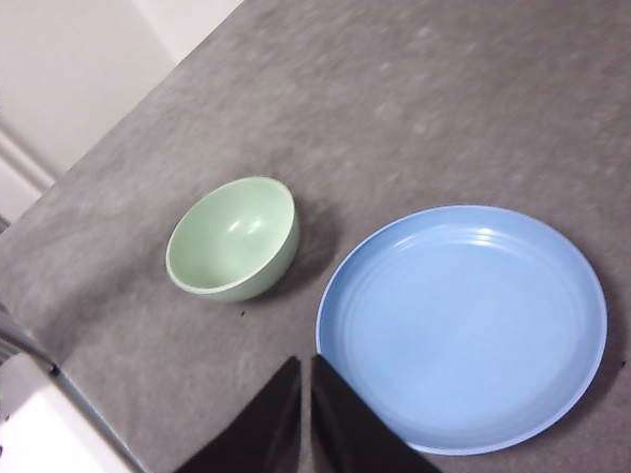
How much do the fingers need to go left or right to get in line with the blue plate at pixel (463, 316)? Roughly 12.0 centimetres right.
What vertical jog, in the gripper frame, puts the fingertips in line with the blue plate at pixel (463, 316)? It's 10.4 centimetres down in the gripper's frame.
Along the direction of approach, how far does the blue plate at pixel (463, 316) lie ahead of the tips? About 22.1 centimetres.
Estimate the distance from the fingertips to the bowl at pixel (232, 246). roughly 40.2 centimetres
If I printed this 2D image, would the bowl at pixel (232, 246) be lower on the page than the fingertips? No.
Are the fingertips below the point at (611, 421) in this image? No.
